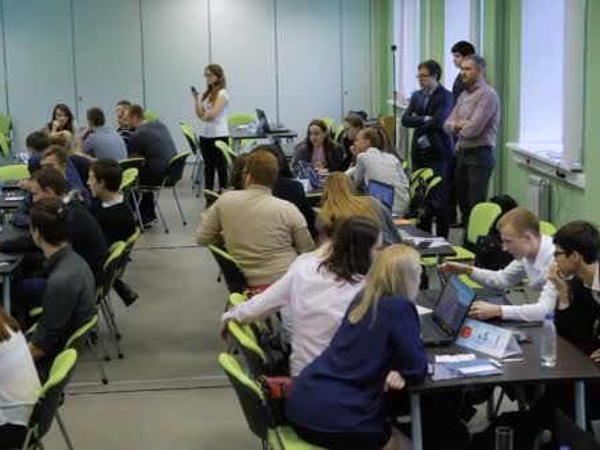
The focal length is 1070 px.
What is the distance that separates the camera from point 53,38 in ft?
51.6

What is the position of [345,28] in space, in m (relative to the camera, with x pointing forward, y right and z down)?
(16.21, 0.69, -3.00)

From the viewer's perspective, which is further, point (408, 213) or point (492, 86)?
point (492, 86)

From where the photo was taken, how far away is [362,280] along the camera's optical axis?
398 centimetres

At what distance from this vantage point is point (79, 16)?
1570 cm

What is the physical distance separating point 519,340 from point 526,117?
5467 mm

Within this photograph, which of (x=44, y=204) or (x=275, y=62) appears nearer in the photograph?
(x=44, y=204)

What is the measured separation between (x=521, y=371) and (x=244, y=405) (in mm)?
980

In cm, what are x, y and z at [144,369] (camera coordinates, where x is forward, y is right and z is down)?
(628, -91, 85)

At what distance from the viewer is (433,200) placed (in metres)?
8.37

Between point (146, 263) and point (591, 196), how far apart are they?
12.6ft

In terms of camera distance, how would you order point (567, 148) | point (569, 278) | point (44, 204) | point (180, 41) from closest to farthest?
point (569, 278), point (44, 204), point (567, 148), point (180, 41)

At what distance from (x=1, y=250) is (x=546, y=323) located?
326 cm

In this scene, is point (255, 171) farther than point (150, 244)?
No

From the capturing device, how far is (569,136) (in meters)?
7.84

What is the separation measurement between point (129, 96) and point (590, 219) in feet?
32.4

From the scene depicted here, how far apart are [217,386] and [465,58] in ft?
13.8

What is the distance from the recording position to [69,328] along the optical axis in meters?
4.72

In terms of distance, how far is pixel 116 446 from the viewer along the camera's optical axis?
5.05m

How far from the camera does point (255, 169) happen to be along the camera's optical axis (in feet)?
19.3

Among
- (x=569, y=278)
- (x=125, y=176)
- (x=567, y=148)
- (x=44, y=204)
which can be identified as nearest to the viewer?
(x=569, y=278)

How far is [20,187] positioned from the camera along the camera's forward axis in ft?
27.6

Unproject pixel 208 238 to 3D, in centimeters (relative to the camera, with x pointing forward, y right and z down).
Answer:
(611, -52, 8)
